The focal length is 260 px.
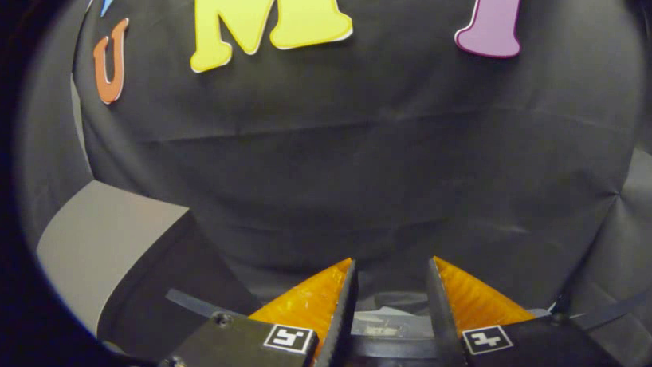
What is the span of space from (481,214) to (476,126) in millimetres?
261

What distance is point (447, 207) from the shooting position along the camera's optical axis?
563mm

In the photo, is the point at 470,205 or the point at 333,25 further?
the point at 470,205

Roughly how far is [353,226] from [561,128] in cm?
56.8

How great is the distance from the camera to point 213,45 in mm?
443

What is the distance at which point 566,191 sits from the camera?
0.39 metres

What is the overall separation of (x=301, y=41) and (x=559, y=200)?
689 mm

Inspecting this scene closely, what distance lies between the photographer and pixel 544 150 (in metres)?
0.39

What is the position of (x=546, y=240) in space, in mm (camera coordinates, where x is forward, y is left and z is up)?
(462, -542, -191)

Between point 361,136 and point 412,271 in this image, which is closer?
point 361,136

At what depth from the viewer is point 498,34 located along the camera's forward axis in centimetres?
31.2

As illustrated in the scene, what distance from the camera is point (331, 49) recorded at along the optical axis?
1.344 feet

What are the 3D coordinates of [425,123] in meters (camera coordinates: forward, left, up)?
(0.459, -0.189, 0.135)

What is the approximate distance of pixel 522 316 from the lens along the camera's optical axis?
0.07 m

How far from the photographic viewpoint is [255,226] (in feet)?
2.43

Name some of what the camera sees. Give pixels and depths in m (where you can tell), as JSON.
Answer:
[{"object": "black cloth wall", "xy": [399, 175], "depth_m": 0.542}, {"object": "flat grey panel", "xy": [104, 247]}]

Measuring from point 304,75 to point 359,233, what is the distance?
0.46m

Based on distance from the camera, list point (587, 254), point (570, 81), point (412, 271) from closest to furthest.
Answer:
point (570, 81) → point (587, 254) → point (412, 271)
